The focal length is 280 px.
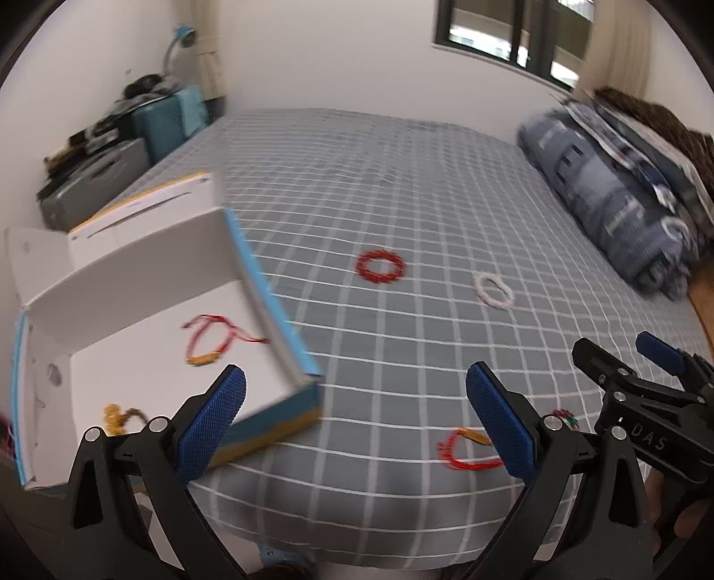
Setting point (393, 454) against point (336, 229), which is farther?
point (336, 229)

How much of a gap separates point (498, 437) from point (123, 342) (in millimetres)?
414

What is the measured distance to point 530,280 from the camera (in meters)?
0.427

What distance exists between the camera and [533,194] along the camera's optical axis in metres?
0.748

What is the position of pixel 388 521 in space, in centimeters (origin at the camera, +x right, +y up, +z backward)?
(2.9, -20.4, -18.2)

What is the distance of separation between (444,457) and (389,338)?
0.508 ft

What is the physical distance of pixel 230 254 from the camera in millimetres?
329

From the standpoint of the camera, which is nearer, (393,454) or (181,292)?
(393,454)

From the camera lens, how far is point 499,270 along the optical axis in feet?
1.440

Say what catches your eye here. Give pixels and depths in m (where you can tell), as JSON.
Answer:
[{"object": "folded blue quilt", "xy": [615, 196]}, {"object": "red beaded ring", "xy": [379, 266]}, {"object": "gold charm", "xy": [475, 437], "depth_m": 0.238}, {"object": "red cord bracelet", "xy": [214, 338]}, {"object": "grey case", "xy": [89, 183]}, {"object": "white beaded ring", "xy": [493, 290]}]

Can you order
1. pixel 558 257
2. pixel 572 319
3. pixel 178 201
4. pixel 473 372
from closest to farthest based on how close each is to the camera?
pixel 473 372 → pixel 572 319 → pixel 178 201 → pixel 558 257

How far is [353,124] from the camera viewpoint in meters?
0.949

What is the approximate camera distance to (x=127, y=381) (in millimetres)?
241

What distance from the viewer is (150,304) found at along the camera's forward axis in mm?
296

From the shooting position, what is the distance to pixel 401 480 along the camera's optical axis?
0.208m

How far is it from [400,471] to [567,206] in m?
1.001

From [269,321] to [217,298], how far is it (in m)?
0.146

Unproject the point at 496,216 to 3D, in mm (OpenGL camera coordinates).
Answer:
(355, 195, -607)
